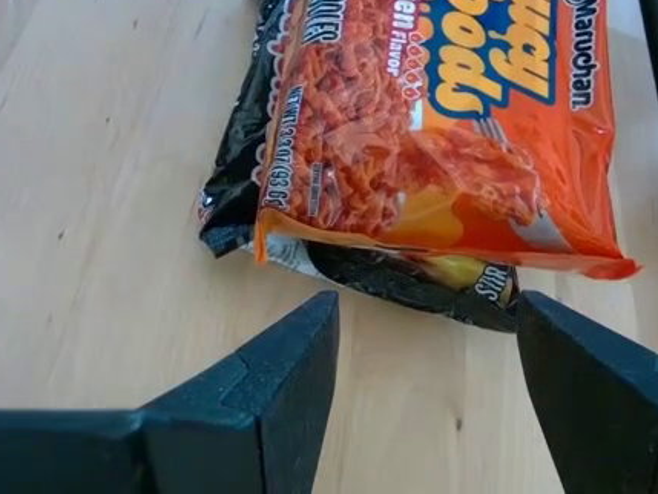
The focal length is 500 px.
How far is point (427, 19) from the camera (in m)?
0.156
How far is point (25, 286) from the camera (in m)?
0.153
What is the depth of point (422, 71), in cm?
14.9
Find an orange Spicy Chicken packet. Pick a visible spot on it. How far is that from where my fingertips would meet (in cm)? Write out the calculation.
Where the fingertips would meet: at (426, 310), depth ~ 11.0 cm
Orange Spicy Chicken packet: at (442, 128), depth ~ 14.4 cm
Ahead = object depth - fingertip depth = 14.4 - 11.0 = 3.4 cm
Right of the fingertips ~ 0.8 cm
Down from the fingertips ~ -4.6 cm
Distance = sqrt(ahead**2 + right**2 + down**2) = sqrt(3.4**2 + 0.8**2 + (-4.6)**2) = 5.8 cm
